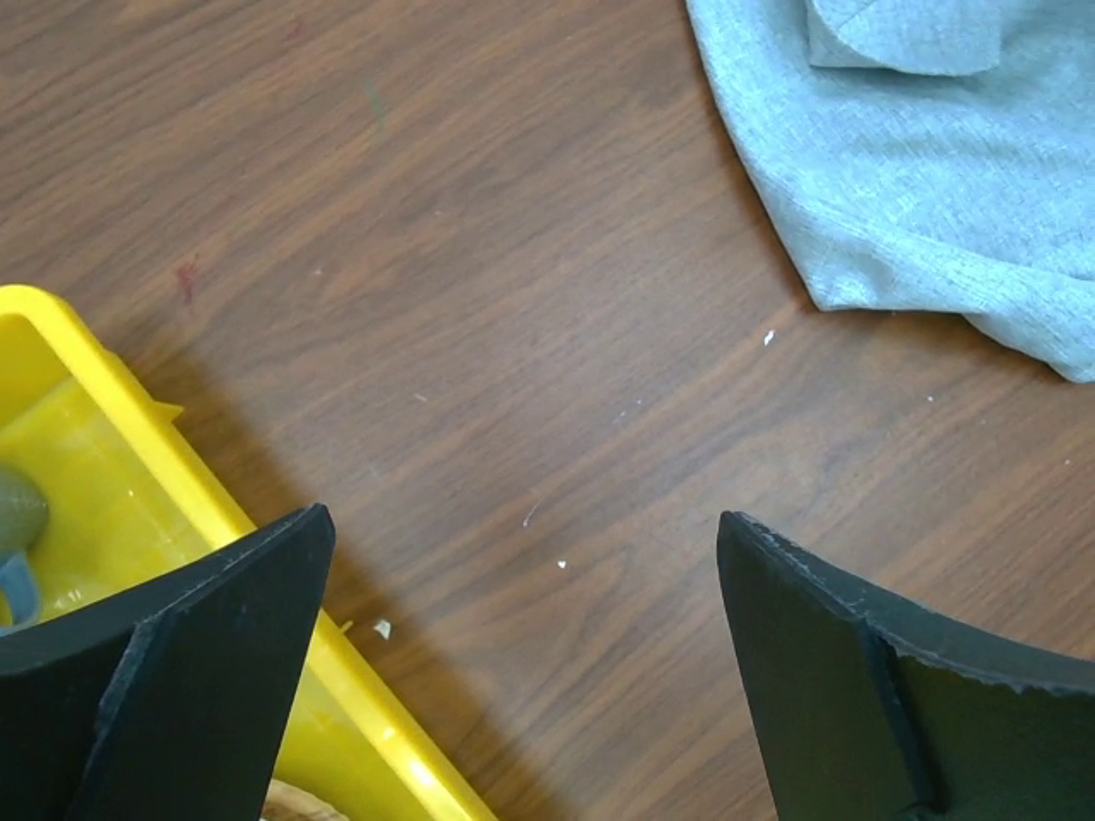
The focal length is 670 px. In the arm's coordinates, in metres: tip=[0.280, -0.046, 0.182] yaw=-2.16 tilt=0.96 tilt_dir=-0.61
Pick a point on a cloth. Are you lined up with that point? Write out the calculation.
Cloth: at (917, 192)
Spot straight below the gripper: (527, 511)
Gap right in the picture ≈ 0.199 m
Gap up in the picture ≈ 0.162 m
Picture right, in the arm's axes = (cos(yaw), sin(yaw)) = (cos(-2.16), sin(-2.16)) = (-0.556, -0.831)
Picture up, in the arm's axes = (-sin(yaw), cos(yaw)) = (0.831, -0.556)
Move = gap right · picture right + gap up · picture up = 0.199 · (-0.556, -0.831) + 0.162 · (0.831, -0.556) = (0.024, -0.255) m
Goal = tip + move = (0.280, -0.046) + (0.024, -0.255) = (0.304, -0.301) m
Distance to move = √(0.024² + (-0.255)²) = 0.256 m
Lined up (within 0.02 m)? 0.256 ≥ 0.02, so no
